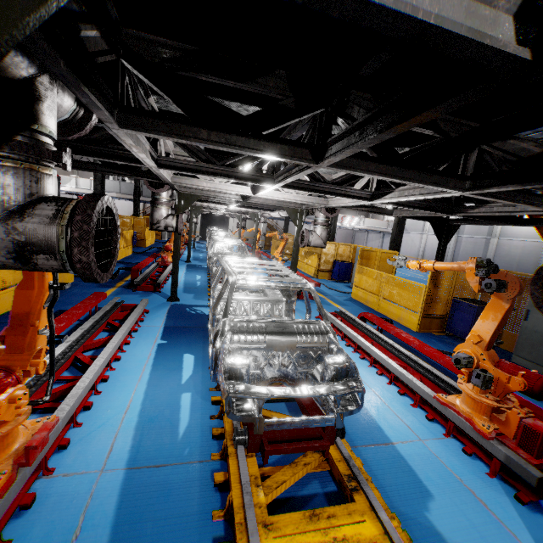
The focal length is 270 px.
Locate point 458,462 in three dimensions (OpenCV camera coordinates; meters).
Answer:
(2.40, 2.46, 3.49)

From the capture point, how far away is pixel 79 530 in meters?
2.28

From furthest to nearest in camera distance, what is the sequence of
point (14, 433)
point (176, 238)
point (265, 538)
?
point (176, 238) → point (14, 433) → point (265, 538)

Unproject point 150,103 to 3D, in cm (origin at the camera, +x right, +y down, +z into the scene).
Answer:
(-164, -228, 369)

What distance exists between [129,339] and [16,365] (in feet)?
11.3

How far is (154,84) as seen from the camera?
243 cm

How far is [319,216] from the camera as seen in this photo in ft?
26.8

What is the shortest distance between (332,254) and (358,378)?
43.3 ft

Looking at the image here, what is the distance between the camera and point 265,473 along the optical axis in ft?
9.65

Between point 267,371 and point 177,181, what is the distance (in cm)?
481

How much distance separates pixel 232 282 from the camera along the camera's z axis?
167 inches

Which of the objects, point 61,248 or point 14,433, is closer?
point 61,248

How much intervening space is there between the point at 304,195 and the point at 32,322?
597 cm

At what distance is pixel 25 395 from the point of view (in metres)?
2.25

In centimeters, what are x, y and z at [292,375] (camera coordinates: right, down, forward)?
(29, 146, 382)

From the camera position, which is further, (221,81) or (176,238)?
(176,238)

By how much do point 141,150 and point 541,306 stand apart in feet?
14.4

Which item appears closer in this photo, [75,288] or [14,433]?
[14,433]

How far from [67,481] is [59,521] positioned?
0.40m

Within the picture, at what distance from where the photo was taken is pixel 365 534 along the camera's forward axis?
2305 millimetres

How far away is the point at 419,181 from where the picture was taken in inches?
127

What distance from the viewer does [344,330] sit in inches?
274

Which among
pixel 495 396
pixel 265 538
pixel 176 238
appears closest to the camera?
pixel 265 538
